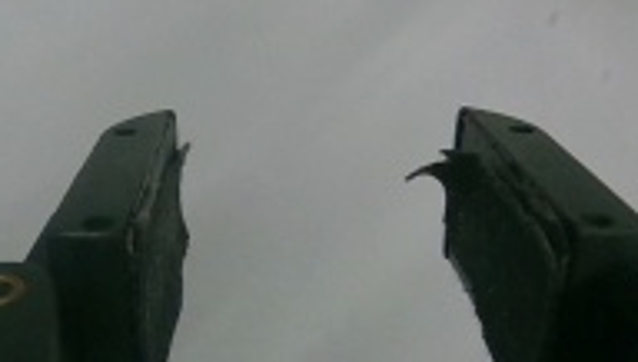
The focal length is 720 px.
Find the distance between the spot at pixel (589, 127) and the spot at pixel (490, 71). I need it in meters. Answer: 0.032 meters.
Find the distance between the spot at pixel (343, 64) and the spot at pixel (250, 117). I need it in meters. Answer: 0.031 meters.
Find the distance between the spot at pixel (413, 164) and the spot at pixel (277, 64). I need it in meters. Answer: 0.047 meters.
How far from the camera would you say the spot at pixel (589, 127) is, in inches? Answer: 8.3 inches.
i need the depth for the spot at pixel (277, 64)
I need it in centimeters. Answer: 20.2 centimeters.
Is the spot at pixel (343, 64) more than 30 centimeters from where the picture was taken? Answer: Nope.
